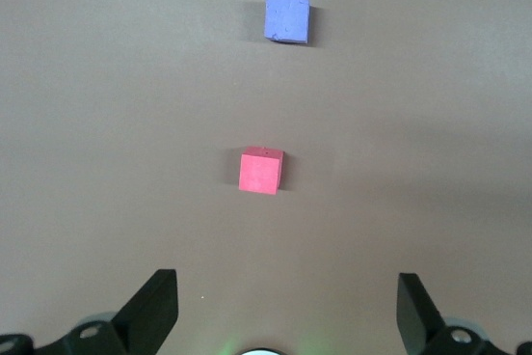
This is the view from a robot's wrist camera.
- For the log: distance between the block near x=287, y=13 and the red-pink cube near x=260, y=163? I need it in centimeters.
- Around 22.6 cm, point to point.
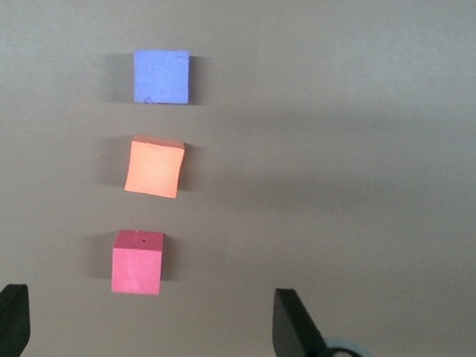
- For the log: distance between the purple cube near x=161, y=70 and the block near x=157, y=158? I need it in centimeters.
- Around 10.2 cm, point to point.
